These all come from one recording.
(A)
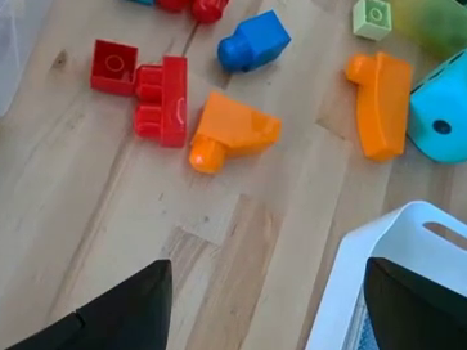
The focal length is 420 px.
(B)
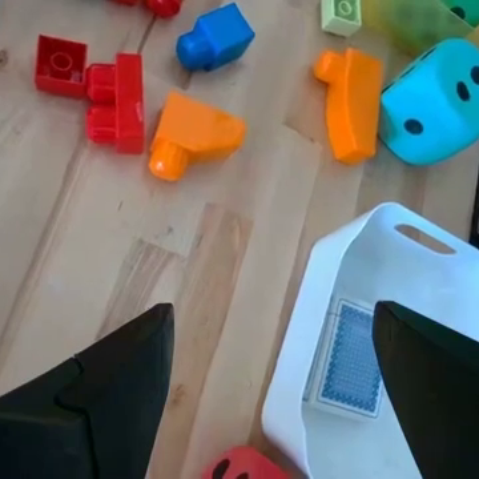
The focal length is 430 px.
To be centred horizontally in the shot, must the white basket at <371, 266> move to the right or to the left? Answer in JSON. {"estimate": "left"}
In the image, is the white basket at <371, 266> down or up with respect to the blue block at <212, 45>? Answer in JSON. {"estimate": "down"}
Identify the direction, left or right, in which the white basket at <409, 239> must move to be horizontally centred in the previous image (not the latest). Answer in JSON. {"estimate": "left"}
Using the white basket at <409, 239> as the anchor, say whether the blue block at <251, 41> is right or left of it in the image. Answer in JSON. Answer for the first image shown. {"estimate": "left"}
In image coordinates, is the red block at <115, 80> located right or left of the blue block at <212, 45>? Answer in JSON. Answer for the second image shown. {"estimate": "left"}
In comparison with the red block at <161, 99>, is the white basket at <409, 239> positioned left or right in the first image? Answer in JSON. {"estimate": "right"}
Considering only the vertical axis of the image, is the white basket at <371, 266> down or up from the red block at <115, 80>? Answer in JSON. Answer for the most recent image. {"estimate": "down"}
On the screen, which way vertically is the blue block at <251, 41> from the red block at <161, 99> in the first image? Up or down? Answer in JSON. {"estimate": "up"}
